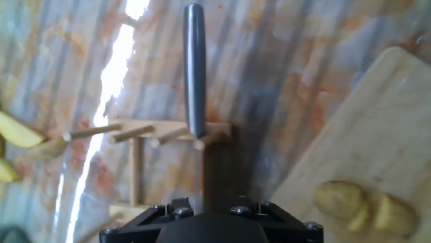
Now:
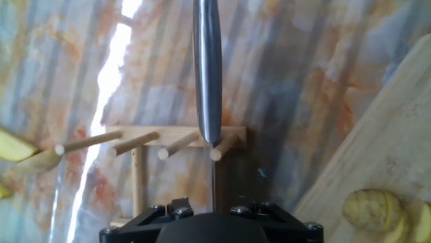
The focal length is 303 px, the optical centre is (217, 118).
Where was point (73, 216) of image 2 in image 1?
[76, 199]
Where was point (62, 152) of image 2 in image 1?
[69, 139]
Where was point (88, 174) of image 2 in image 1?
[91, 162]
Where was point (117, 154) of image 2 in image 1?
[116, 142]
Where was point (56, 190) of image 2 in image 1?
[62, 175]
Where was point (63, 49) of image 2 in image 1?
[71, 49]
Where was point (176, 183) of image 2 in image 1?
[168, 171]
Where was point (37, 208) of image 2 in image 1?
[44, 192]
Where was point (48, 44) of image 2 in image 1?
[57, 45]
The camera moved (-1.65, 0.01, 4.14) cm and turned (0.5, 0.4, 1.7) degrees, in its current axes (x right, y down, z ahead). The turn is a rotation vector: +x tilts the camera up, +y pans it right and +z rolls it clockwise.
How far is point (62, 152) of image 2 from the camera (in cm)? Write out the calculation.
Match in image 1: (69, 139)
Lens distortion: small
With the camera's turn undone = (69, 139) rotated by (-0.5, -0.4, -1.7) degrees = (67, 146)
Disparity in y = 146 - 152 = -6 px, too small to triangulate
Estimated depth ~ 25.5 cm
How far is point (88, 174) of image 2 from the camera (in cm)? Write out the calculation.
Match in image 1: (91, 162)
Lens distortion: small
With the camera's turn undone = (91, 162) rotated by (-0.5, -0.4, -1.7) degrees = (90, 169)
Disparity in y = 169 - 174 = -5 px, too small to triangulate
Estimated depth ~ 36.5 cm
